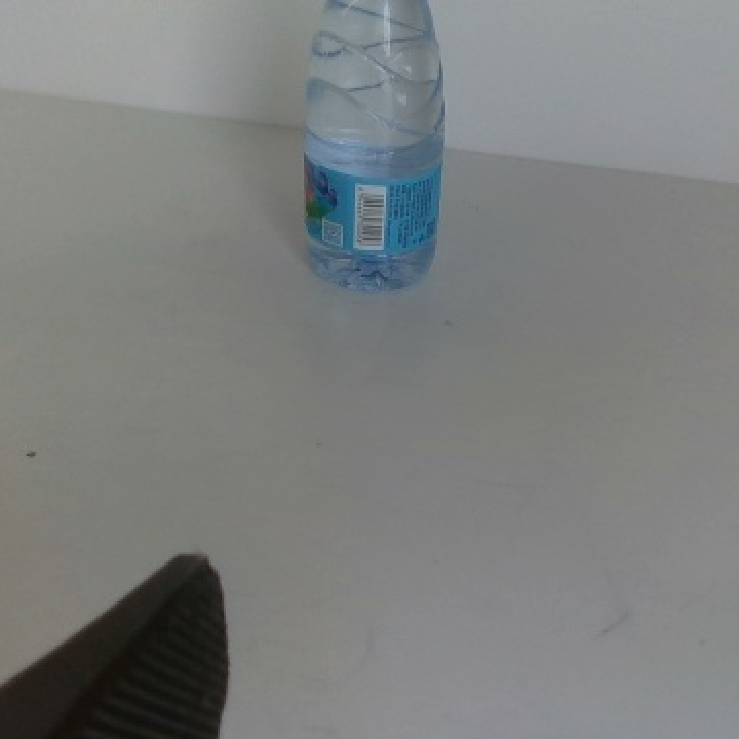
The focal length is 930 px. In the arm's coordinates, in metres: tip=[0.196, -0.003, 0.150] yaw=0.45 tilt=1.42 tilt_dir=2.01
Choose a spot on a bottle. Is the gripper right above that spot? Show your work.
Bottle: at (374, 142)
Where the gripper would land: below the image
Offset right in the image ≈ -0.035 m
Offset up in the image ≈ 0.310 m
Image right, in the arm's axes = (cos(yaw), sin(yaw)) = (cos(0.45), sin(0.45)) = (0.900, 0.435)
Image up, in the arm's axes = (-sin(yaw), cos(yaw)) = (-0.435, 0.900)
Move = offset right × image right + offset up × image up = -0.035 × (0.900, 0.435) + 0.310 × (-0.435, 0.900) = (-0.166, 0.264) m
New position = tip + move = (0.196, -0.003) + (-0.166, 0.264) = (0.030, 0.261) m
Length of the move = √((-0.166)² + 0.264²) = 0.312 m
Lined up (within 0.02 m)? 0.312 ≥ 0.02, so no
